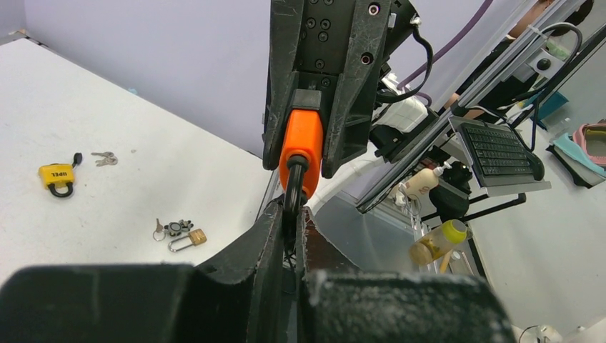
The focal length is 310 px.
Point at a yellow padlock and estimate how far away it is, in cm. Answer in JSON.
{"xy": [56, 173], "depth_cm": 55.5}
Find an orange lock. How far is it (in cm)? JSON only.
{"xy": [304, 137], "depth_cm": 14.2}
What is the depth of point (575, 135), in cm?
224.4
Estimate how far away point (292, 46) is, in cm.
18.9
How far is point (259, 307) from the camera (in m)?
0.065
